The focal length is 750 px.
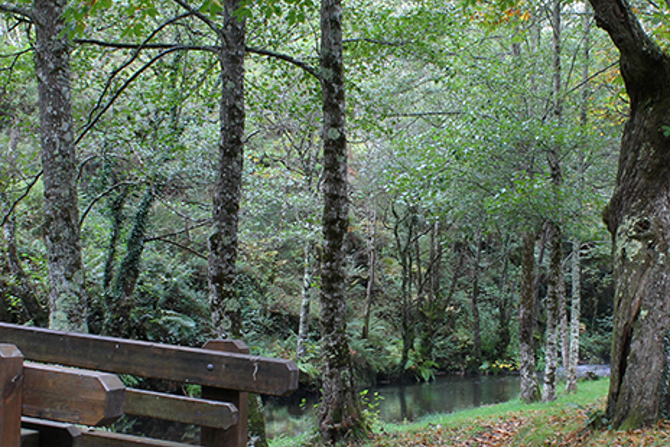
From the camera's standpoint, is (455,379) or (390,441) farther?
(455,379)

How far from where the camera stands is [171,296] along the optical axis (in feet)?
72.3

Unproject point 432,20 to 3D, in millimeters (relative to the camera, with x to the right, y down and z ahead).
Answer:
(1781, -3652, 13550)

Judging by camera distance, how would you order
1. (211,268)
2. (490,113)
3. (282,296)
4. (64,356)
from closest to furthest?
(64,356)
(211,268)
(490,113)
(282,296)

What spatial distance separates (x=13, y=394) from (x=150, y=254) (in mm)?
19243

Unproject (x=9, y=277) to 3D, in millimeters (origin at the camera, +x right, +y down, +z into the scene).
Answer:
(-7224, 1246, 17746)

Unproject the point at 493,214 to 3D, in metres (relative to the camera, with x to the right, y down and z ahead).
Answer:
(3.39, -0.20, 15.71)

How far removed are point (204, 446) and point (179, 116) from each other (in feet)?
43.8

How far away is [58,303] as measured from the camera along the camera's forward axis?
30.5 ft

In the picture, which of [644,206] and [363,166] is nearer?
[644,206]

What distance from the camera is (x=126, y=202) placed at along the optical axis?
59.1 feet

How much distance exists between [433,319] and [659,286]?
2222 cm

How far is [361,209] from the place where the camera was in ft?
98.1

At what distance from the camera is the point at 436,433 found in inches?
491

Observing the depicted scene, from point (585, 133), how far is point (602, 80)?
4.25 meters

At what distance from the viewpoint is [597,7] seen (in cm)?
803

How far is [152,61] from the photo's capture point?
10455 mm

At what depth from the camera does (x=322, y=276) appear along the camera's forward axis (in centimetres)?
1128

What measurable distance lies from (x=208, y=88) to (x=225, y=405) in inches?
470

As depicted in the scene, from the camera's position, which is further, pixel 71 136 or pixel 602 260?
pixel 602 260

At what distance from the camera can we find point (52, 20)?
930 cm

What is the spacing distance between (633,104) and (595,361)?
24.4 m

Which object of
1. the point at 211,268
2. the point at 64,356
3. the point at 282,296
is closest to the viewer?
the point at 64,356
